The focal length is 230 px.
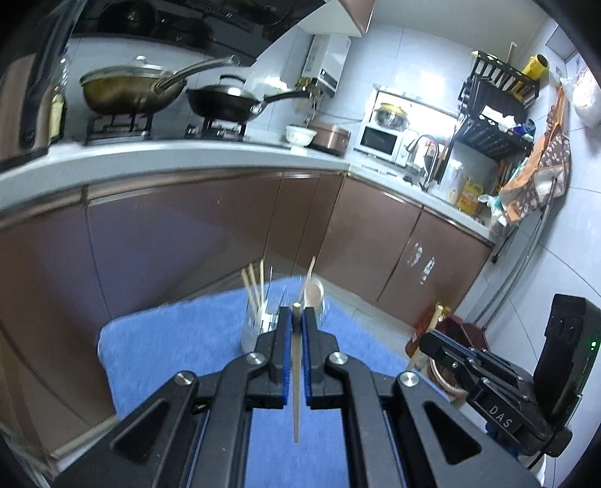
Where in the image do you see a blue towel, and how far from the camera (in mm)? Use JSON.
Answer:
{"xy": [169, 345], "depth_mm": 374}

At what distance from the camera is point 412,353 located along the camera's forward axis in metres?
1.069

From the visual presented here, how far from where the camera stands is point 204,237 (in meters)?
0.528

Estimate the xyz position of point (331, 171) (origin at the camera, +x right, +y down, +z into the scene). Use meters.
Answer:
(0.156, -0.372, 1.006)

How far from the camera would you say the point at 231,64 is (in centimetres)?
30.3

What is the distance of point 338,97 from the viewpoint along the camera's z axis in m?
1.509

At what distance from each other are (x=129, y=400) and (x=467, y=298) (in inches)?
54.31

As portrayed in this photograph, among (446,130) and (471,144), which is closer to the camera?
(471,144)

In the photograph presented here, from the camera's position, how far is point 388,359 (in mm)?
493

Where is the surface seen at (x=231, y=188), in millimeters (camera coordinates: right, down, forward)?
(-160, -158, 533)

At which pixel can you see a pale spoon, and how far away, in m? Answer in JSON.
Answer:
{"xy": [314, 291], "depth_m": 0.400}

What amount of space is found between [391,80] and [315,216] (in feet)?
4.393

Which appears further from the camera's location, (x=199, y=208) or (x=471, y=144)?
(x=471, y=144)

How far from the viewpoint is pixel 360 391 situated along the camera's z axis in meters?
0.061

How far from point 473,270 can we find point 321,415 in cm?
109.3

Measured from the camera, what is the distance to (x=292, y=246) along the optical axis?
102.2 cm

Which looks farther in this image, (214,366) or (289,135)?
(289,135)

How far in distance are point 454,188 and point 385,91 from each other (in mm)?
901

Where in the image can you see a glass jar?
(254,330)

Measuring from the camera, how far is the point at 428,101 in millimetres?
1234

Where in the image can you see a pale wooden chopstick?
[297,375]
